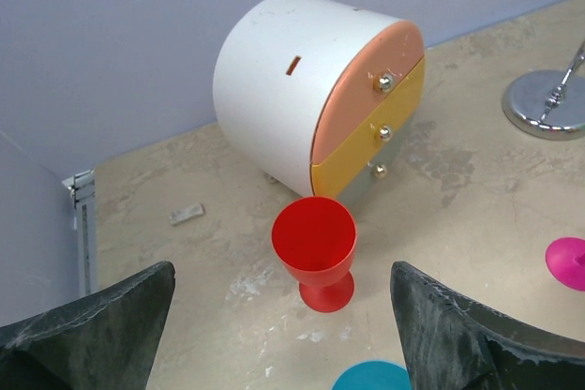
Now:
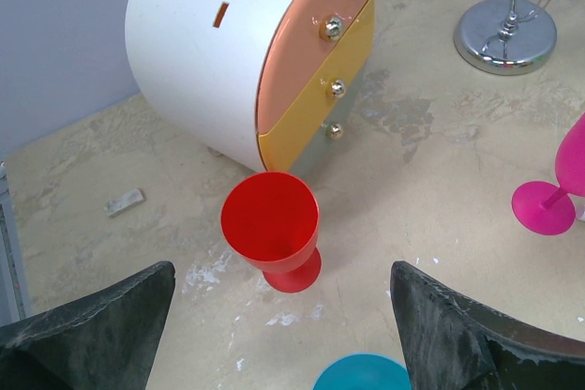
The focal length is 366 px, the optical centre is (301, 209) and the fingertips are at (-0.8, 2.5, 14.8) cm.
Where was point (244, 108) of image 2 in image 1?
[302, 142]
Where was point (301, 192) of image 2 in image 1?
[343, 216]
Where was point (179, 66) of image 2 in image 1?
[253, 103]
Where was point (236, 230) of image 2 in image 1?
[282, 243]
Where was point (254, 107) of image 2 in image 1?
[311, 142]
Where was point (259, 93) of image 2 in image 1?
[316, 130]
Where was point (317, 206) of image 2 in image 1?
[355, 230]
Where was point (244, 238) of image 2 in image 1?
[288, 250]
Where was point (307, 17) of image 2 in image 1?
[364, 72]
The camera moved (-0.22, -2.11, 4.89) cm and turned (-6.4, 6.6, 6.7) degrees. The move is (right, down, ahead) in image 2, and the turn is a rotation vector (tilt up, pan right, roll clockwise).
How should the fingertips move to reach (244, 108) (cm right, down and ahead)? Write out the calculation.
Same point in image 1: (302, 142)
Lens distortion: small
With the camera's turn undone = (302, 142) rotated by (6.4, -6.6, -6.7) degrees = (249, 101)
Disparity in y = 101 − 108 = -7 px, too small to triangulate
Depth by eye ≈ 31.8 cm
Right of the camera = (x − centre x) × depth ÷ focal length = (244 − 301) × 31.8 ÷ 366 = -5.0 cm
Down from the camera = (y − centre y) × depth ÷ focal length = (108 − 209) × 31.8 ÷ 366 = -8.8 cm
From the fingertips = (right, down, depth) − fingertips = (-5.0, -8.8, 31.8) − (-0.8, 2.5, 14.8) = (-4.2, -11.3, 17.0) cm
Between the fingers? no
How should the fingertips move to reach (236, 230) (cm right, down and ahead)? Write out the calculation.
Same point in image 1: (282, 243)
Lens distortion: small
With the camera's turn undone = (282, 243) rotated by (6.4, -6.6, -6.7) degrees = (241, 207)
Disparity in y = 207 − 230 = -23 px
Pixels from centre = 207 − 209 = -2 px
Depth = (focal length × move down − pixels from centre × move ahead) ÷ disparity = (366 × (-2.11) − (-2) × 4.89) ÷ (-23) = (-772.26 − (-9.78)) ÷ (-23) = -762.48 ÷ (-23) = 33.2 cm
Right of the camera = (x − centre x) × depth ÷ focal length = (236 − 301) × 33.2 ÷ 366 = -5.9 cm
Down from the camera = (y − centre y) × depth ÷ focal length = (230 − 209) × 33.2 ÷ 366 = 1.9 cm
From the fingertips = (right, down, depth) − fingertips = (-5.9, 1.9, 33.2) − (-0.8, 2.5, 14.8) = (-5.1, -0.6, 18.4) cm
Between the fingers? no
